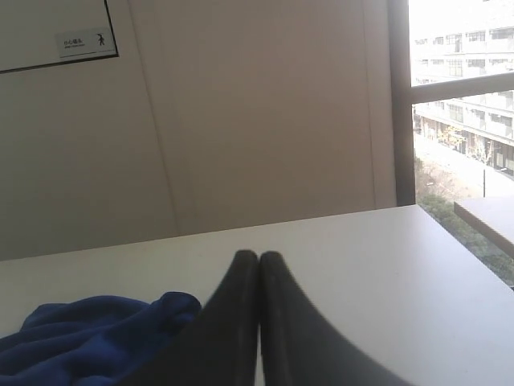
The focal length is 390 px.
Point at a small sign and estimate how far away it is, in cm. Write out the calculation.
Location: (86, 43)
Endpoints: (58, 47), (113, 40)
Size in the image = √((113 − 58)² + (47 − 40)²) = 55 px
Real size ≈ 12.9 cm
Depth = focal length × real size ÷ size in the image = 390 × 12.9 ÷ 55 = 91.5 cm
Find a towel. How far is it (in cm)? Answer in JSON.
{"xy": [111, 349], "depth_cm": 42.6}
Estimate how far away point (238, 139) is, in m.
1.001
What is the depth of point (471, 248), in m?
0.589
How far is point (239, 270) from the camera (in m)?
0.101
